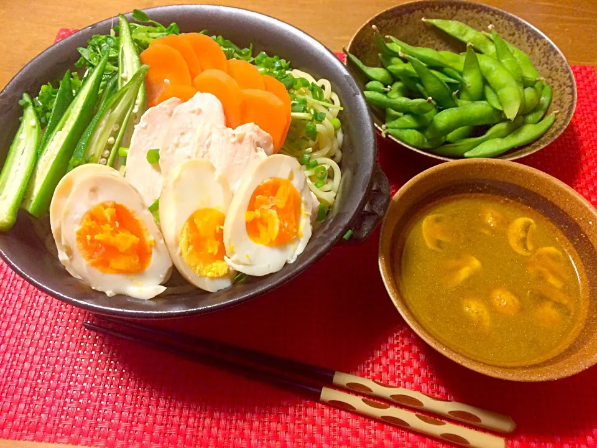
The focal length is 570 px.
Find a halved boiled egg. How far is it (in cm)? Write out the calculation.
Position in the image: (197, 223)
Edge pixels: (188, 160), (206, 290)
Span in pixels = sqrt((206 - 188)^2 + (290 - 160)^2) = 131 px
True span ≈ 5.7 cm
Depth = focal length * true span / span in pixels = 570 * 5.7 / 131 = 24.8 cm
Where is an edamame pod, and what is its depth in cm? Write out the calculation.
Position in the image: (479, 140)
Edge pixels: (433, 153), (522, 121)
Span in pixels = sqrt((522 - 433)^2 + (153 - 121)^2) = 95 px
True span ≈ 5.3 cm
Depth = focal length * true span / span in pixels = 570 * 5.3 / 95 = 31.8 cm
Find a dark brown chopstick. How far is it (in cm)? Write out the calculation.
Position in the image: (334, 378)
Edge pixels: (104, 319), (515, 425)
Span in pixels = sqrt((515 - 104)^2 + (425 - 319)^2) = 424 px
True span ≈ 19.6 cm
Depth = focal length * true span / span in pixels = 570 * 19.6 / 424 = 26.3 cm
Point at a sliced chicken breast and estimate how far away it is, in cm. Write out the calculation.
Position in the image: (147, 142)
Edge pixels: (143, 200), (160, 102)
Span in pixels = sqrt((160 - 143)^2 + (200 - 102)^2) = 99 px
True span ≈ 4.6 cm
Depth = focal length * true span / span in pixels = 570 * 4.6 / 99 = 26.5 cm
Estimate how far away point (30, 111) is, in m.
0.281
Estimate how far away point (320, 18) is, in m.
0.413
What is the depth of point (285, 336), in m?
0.284
